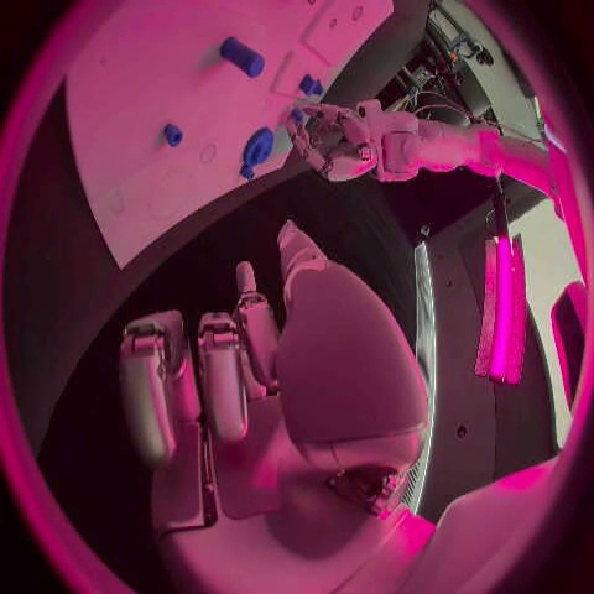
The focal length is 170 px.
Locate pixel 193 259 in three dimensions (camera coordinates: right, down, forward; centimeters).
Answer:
(-20.1, -6.0, 29.8)

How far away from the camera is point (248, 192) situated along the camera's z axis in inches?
15.17

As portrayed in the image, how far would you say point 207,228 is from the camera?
322 mm

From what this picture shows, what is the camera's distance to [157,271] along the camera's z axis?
0.809ft

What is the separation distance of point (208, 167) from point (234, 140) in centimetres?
4.8

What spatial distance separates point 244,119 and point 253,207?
254mm

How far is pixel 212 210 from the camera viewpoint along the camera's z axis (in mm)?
309

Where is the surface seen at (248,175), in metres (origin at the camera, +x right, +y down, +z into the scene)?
(-0.080, -0.173, 0.259)

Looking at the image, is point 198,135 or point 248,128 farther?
point 248,128

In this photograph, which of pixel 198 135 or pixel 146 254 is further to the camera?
pixel 146 254

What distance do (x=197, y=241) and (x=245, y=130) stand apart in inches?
8.04

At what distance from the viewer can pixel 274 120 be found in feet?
0.697

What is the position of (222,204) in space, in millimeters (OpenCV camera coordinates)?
(-157, -162, 326)

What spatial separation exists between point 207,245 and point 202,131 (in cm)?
21.4

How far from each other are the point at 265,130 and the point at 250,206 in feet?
0.686

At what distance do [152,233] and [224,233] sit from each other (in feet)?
0.619

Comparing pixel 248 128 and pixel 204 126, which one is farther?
pixel 248 128

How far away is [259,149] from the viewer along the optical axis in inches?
9.01

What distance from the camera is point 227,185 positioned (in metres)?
0.255

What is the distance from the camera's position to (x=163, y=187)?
0.141 meters

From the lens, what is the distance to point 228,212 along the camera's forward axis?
35.8 cm
